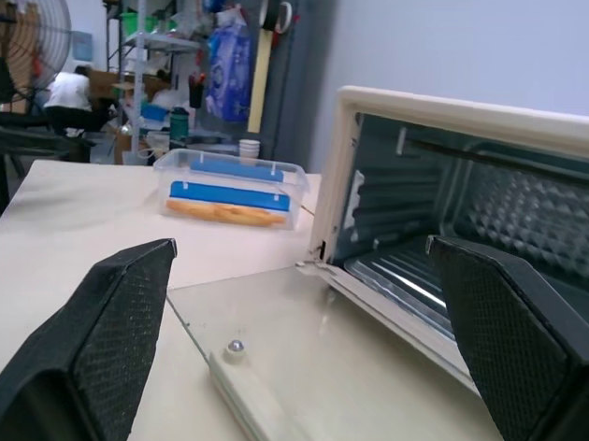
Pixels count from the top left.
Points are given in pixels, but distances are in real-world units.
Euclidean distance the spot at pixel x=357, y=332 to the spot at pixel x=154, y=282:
252 millimeters.
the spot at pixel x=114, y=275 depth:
71 millimeters.
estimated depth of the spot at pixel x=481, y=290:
78 millimeters.
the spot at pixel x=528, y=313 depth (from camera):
64 millimeters.
